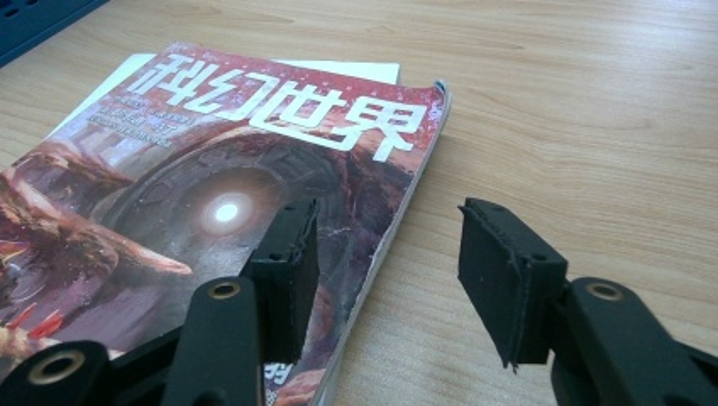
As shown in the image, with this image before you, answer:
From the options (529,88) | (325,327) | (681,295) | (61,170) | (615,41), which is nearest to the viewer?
(325,327)

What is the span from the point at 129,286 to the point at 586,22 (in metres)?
0.323

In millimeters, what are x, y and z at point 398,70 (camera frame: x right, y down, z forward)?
(24, -78, 215)

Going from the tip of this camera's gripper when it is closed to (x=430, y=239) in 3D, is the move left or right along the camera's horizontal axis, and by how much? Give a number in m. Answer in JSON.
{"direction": "right", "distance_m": 0.024}

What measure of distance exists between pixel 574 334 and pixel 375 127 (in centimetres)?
12.9

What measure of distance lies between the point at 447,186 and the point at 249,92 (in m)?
0.116

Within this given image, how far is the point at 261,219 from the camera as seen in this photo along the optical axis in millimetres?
146

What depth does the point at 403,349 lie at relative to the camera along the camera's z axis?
5.47 inches

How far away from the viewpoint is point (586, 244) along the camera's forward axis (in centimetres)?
15.9

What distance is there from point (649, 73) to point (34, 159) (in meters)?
0.344

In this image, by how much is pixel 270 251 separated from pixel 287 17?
0.279m

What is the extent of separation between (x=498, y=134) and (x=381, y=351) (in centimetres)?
13.2

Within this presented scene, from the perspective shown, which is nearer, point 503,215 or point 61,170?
point 503,215

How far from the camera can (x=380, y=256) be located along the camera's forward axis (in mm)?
134

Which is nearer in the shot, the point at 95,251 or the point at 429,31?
the point at 95,251

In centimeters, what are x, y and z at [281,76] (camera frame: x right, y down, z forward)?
(-4.2, -7.1, 20.5)

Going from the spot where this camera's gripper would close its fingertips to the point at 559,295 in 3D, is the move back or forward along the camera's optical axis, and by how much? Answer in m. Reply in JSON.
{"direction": "back", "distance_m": 0.043}

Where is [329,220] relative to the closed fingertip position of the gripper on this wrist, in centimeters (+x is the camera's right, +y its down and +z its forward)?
(-2.0, -0.2, 3.0)

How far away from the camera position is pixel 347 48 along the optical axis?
26.4cm

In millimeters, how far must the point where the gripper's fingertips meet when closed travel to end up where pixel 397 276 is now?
51

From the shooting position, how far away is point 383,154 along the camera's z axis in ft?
0.530

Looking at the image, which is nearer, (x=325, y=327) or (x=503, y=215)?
(x=503, y=215)

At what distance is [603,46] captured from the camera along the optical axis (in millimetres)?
244

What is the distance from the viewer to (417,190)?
18.3 centimetres

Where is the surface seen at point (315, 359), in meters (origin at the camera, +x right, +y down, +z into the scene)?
(-0.013, 0.048, 0.112)

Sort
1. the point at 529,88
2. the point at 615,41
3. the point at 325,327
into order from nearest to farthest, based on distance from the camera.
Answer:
the point at 325,327 → the point at 529,88 → the point at 615,41

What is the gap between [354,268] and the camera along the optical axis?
130 millimetres
